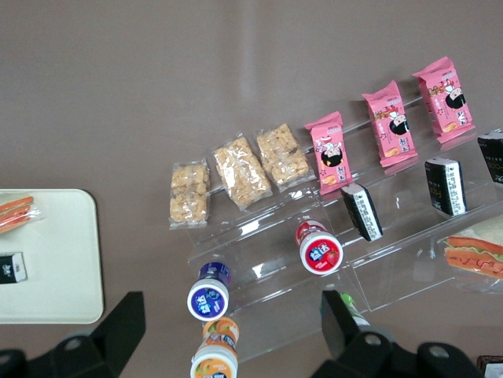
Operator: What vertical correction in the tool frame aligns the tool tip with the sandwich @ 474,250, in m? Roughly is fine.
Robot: Down: 0.05 m.
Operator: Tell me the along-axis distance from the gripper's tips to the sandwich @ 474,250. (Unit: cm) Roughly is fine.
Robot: Approx. 21 cm.
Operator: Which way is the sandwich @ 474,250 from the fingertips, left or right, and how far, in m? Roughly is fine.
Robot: Right: 0.28 m.
